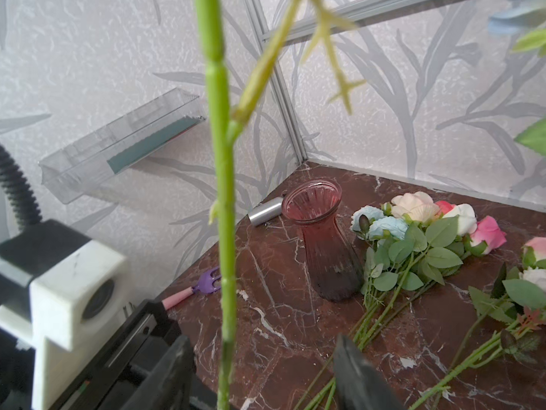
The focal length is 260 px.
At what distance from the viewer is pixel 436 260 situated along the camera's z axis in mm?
465

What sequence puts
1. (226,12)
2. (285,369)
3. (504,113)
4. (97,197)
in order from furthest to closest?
(226,12) → (97,197) → (504,113) → (285,369)

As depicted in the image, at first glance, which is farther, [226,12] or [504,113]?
[226,12]

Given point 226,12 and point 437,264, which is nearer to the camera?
point 437,264

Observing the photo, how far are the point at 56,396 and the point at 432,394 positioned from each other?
43.8 centimetres

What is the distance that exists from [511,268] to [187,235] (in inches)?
29.16

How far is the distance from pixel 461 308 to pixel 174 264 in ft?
2.324

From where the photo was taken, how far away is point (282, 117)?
89.9 cm

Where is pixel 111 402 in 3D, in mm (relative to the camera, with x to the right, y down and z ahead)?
(-81, 92, 126)

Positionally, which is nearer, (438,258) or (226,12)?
(438,258)

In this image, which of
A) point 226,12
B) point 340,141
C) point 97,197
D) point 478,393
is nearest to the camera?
point 478,393

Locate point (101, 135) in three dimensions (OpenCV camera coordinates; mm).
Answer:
(-405, -154, 582)

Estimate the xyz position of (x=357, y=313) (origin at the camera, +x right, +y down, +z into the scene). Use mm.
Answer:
(153, 186, 483)

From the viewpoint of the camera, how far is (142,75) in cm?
60.6

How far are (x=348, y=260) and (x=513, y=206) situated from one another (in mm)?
355

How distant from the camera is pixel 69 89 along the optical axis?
0.525 meters

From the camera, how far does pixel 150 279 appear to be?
2.473 ft

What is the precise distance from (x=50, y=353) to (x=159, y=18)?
0.708 m

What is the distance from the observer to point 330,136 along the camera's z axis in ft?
2.740

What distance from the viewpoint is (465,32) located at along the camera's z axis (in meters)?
0.458

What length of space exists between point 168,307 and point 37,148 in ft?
1.463

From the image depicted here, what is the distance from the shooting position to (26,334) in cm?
10.1

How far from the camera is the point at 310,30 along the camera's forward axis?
2.082 ft
